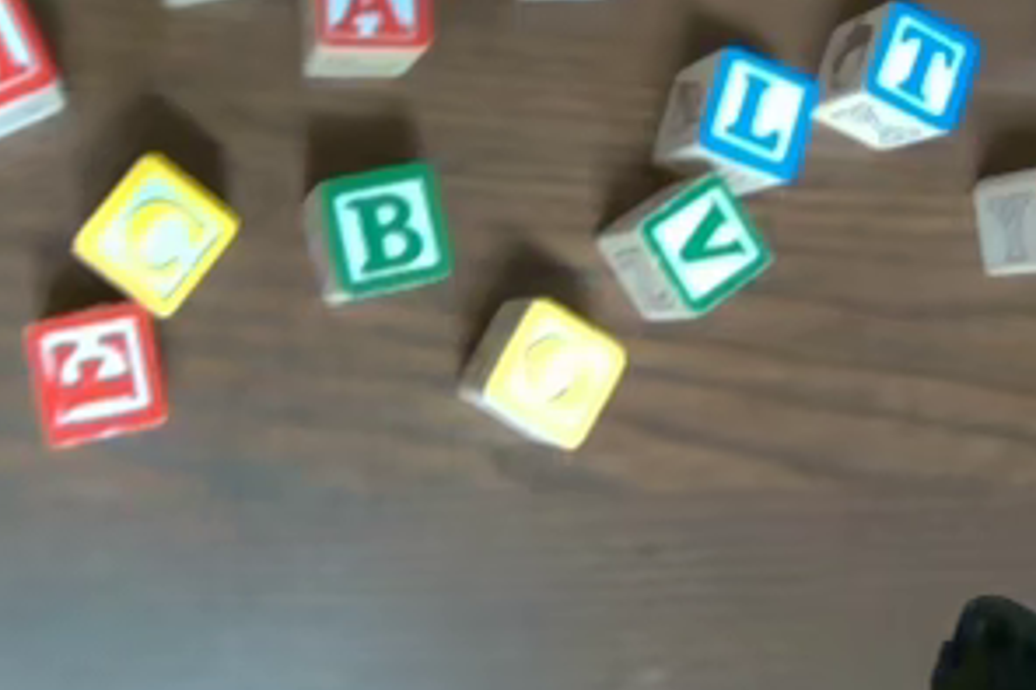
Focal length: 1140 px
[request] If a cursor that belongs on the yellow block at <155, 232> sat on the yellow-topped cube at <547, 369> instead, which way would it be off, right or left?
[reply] right
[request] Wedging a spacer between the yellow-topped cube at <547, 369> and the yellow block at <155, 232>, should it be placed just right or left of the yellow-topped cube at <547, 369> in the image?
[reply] left
